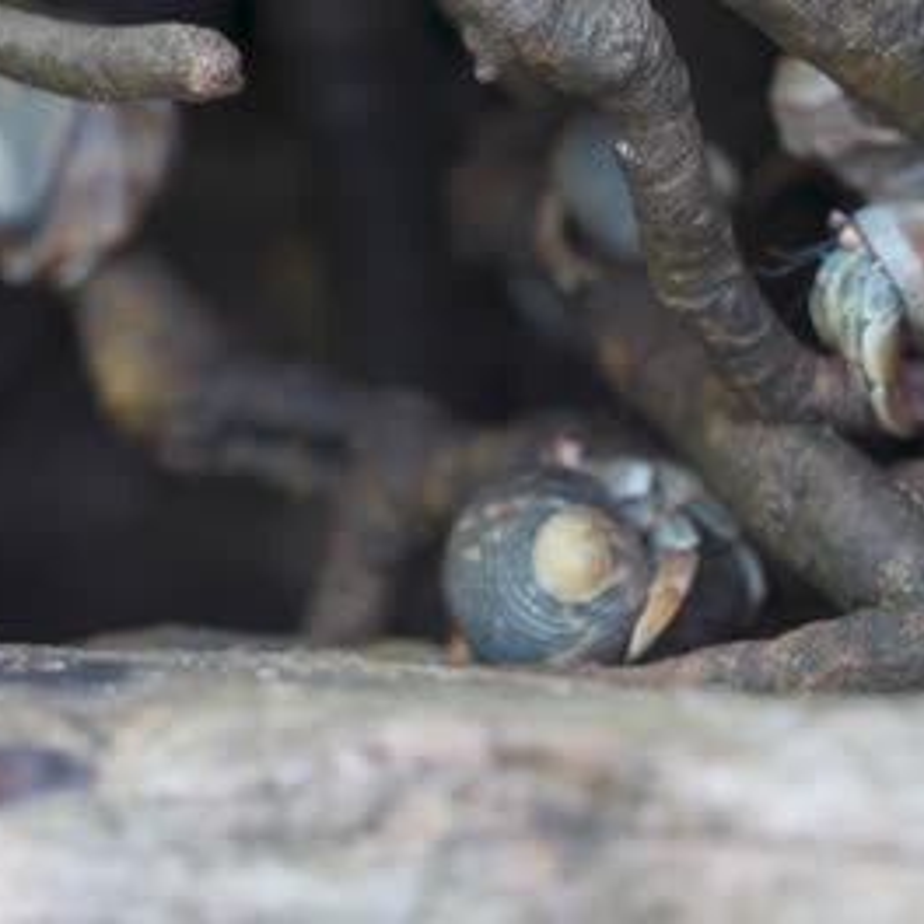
est. length of the snail shell near (600, 565): 4.0 centimeters.
depth of the snail shell near (600, 565): 43.1 centimeters.
camera depth of the tree root near (789, 474): 43.5 centimeters.
